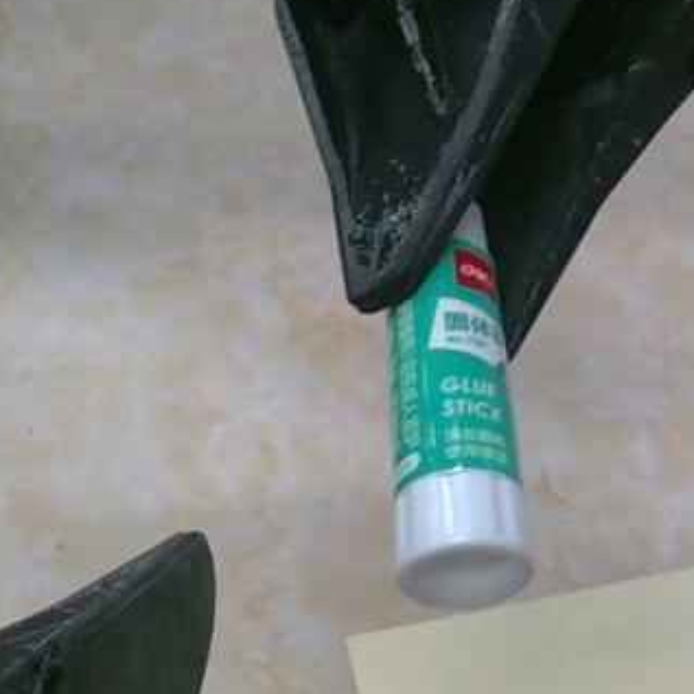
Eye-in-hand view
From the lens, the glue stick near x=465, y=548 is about 12.5 cm away.
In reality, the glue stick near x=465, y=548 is 1.7 cm wide.
